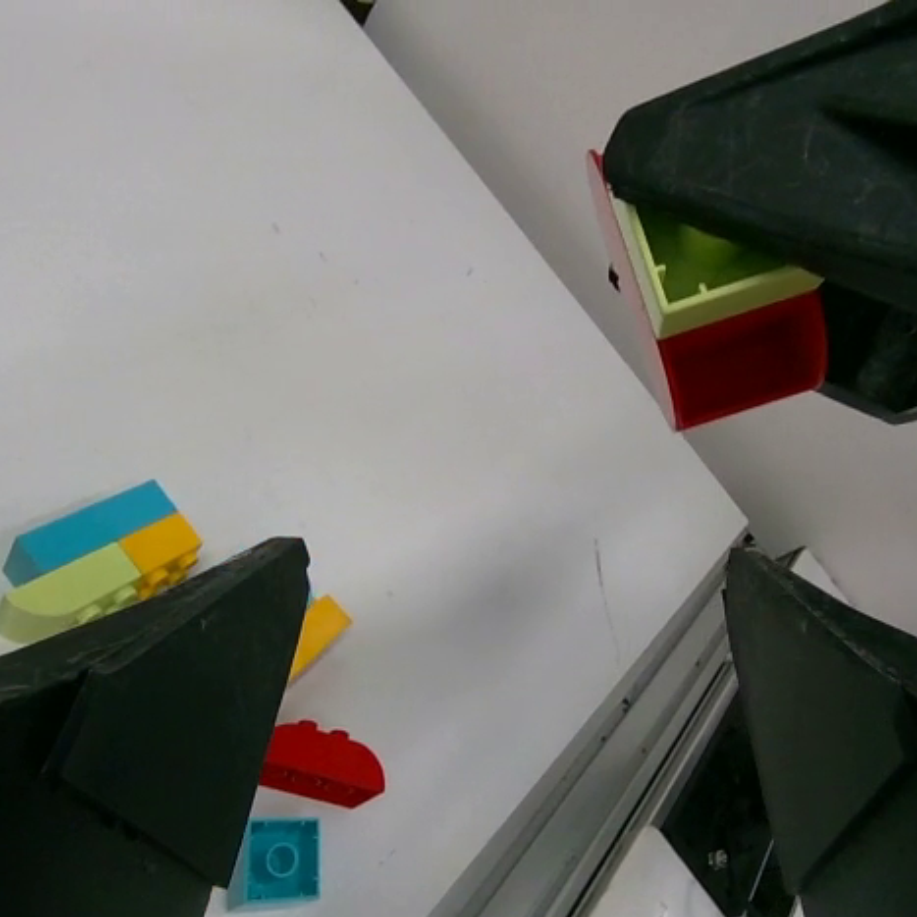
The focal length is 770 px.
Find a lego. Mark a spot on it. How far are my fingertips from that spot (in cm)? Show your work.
Where the fingertips would meet: at (510, 564), depth ≈ 14.9 cm
Lego: at (313, 764), depth ≈ 33.4 cm
Ahead = object depth - fingertip depth = 33.4 - 14.9 = 18.5 cm
Right of the fingertips ≈ -9.3 cm
Down from the fingertips ≈ 10.8 cm
Straight-line distance = √(ahead² + right² + down²) = √(18.5² + (-9.3)² + 10.8²) = 23.4 cm
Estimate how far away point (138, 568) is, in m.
0.330
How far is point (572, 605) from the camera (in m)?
0.533
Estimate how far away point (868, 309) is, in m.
0.188
